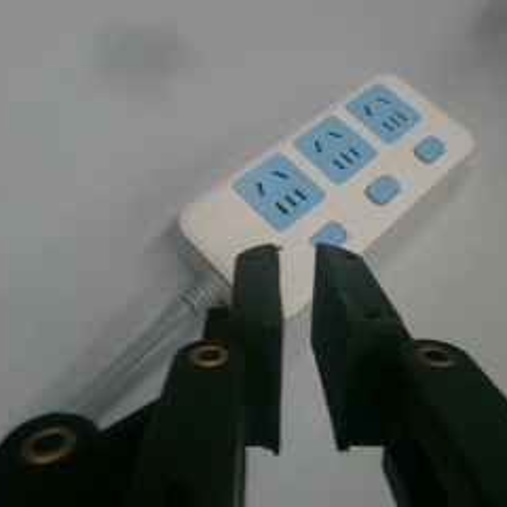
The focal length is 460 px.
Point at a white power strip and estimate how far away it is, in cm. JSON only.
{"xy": [336, 182], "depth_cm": 23.0}
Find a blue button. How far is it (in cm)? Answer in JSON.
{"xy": [383, 189], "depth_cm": 22.9}
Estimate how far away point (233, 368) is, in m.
0.070
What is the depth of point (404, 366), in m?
0.071
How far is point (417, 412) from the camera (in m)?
0.065
